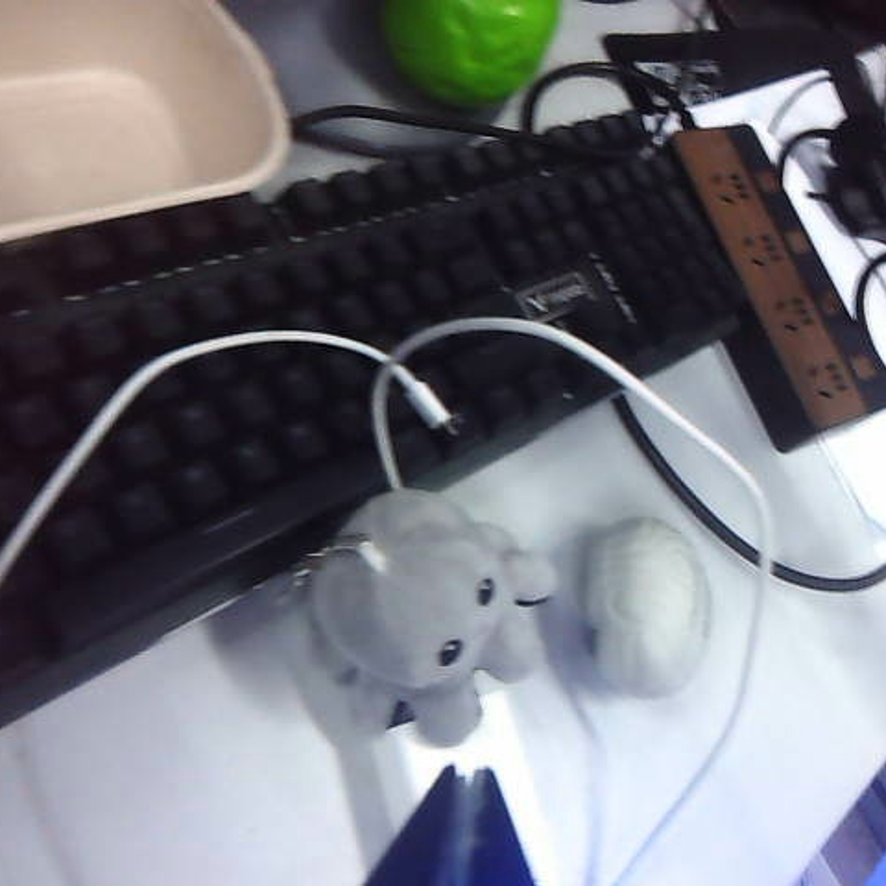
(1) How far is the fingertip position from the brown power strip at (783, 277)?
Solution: My estimate: 43 centimetres.
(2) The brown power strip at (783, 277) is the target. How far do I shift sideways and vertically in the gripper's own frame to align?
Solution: Go 14 centimetres right and 7 centimetres down.
